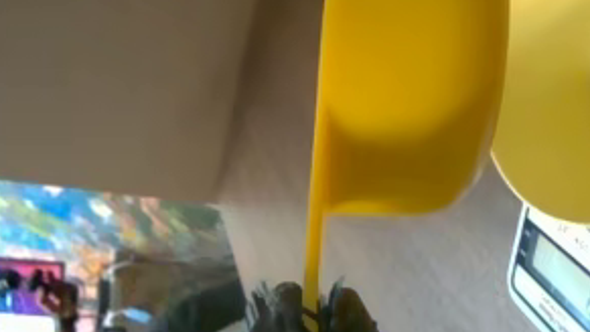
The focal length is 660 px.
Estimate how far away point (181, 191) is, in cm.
105.9
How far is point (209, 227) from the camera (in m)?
2.82
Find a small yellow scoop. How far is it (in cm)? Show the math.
Pixel: (418, 15)
Endpoints: (319, 91), (497, 105)
Size in pixels = sqrt((497 - 319)^2 + (105 - 91)^2) = 179 px
Real size: about 2.9 cm
Depth = focal length * real size / size in pixels = 660 * 2.9 / 179 = 10.7 cm
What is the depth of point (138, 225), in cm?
272.1
